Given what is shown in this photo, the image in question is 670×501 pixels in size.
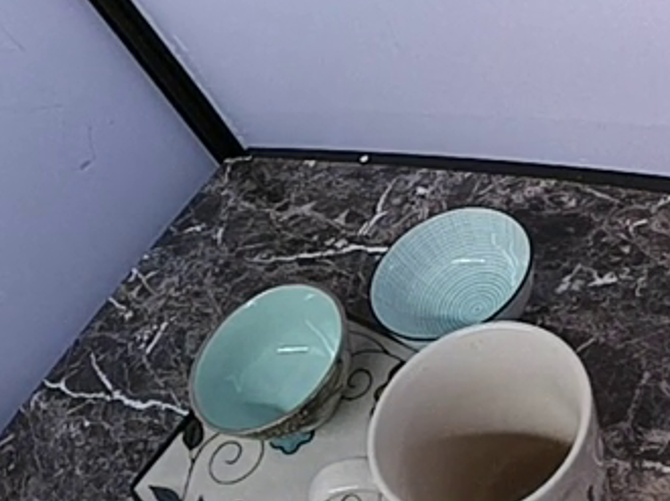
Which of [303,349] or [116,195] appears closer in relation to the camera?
[303,349]

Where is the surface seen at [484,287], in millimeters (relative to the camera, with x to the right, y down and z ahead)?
(99, 24, 457)

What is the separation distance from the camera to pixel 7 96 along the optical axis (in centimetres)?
69.3

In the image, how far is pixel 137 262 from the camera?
83.5 cm

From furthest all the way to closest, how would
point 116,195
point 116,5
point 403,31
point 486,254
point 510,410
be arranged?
point 116,195 > point 116,5 > point 403,31 > point 486,254 > point 510,410

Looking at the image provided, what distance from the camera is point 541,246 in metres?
0.500

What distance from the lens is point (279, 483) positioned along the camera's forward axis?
45.1 centimetres

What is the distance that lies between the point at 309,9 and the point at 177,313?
31.6cm

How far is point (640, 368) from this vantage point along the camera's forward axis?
1.283ft

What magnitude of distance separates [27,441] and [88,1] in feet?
1.647

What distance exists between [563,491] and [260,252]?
1.536ft

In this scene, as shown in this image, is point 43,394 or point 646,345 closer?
point 646,345

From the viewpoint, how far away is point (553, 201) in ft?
1.720

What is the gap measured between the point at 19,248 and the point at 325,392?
0.471 m

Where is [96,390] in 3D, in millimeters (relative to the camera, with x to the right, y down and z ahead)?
(-233, 136, 644)

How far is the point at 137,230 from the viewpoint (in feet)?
2.718

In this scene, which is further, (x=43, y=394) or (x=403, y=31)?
(x=43, y=394)

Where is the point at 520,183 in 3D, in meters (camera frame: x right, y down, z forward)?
(0.153, -0.056, 0.558)

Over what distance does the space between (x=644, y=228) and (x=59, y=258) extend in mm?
613

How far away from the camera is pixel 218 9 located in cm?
68.0

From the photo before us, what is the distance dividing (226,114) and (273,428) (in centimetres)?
52.2

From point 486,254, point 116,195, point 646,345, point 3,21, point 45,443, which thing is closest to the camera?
point 646,345

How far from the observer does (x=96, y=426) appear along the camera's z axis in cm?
60.2
